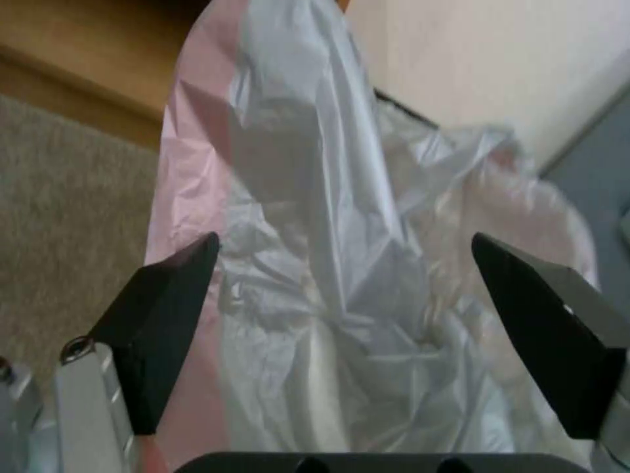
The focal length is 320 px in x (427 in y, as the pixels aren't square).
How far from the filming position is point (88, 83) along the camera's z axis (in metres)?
0.376

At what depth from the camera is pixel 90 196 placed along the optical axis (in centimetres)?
38.3

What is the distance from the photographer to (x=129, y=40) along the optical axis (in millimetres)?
429

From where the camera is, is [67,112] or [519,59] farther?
[519,59]

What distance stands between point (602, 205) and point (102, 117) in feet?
3.538

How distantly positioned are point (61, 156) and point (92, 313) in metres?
0.159

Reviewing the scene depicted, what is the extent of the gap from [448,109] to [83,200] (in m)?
0.782

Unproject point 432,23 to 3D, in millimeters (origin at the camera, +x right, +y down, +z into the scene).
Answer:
(250, -339, 682)

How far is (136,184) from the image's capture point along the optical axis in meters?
0.414

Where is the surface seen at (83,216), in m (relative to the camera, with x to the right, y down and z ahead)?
(-0.270, -0.017, 0.371)

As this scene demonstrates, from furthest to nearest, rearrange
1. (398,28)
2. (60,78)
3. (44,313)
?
(398,28)
(60,78)
(44,313)

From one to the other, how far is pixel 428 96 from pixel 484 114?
0.558 ft

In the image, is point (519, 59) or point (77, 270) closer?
point (77, 270)

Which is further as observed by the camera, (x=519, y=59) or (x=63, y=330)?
(x=519, y=59)

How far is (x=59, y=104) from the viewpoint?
392 millimetres

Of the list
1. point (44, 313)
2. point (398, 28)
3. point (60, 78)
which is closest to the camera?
point (44, 313)

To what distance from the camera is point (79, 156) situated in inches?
15.52

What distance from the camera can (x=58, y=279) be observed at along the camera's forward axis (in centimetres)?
33.6

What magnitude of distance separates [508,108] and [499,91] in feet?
0.187

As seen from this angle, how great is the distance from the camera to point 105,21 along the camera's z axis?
1.392 feet

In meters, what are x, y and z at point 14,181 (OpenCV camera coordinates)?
(-0.334, -0.045, 0.353)

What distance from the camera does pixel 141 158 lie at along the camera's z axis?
43.0cm

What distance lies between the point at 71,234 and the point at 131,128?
12.6 centimetres
